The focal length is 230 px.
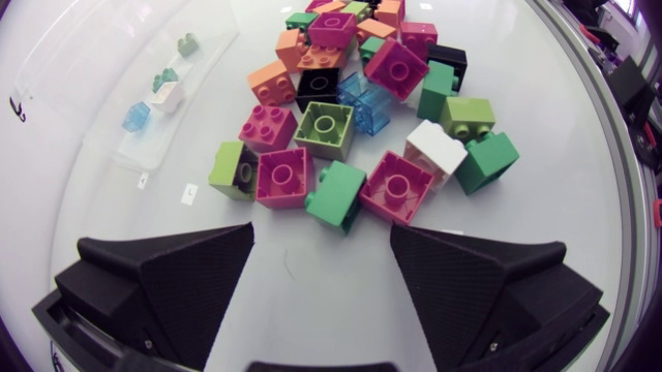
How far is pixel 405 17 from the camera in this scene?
0.222m

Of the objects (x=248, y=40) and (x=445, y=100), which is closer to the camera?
(x=445, y=100)

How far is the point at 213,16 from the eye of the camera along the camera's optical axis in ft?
0.722

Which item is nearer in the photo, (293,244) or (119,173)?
(293,244)

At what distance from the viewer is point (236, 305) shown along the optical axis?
13.0 centimetres

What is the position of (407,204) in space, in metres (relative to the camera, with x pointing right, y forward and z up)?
(0.048, 0.124, -0.020)

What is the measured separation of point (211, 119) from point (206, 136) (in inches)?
0.82

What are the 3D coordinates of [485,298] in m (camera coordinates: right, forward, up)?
(0.040, 0.040, -0.031)

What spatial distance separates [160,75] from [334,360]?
0.271 m

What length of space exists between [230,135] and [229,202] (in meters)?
0.061

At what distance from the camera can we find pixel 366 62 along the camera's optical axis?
0.167 meters

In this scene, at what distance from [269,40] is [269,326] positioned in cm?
28.6

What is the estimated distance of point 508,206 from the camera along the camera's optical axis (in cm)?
11.8

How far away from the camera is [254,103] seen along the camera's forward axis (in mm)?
204

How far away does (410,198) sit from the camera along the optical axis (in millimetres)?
125

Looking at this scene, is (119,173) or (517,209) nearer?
(517,209)

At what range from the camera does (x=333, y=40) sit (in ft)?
0.564
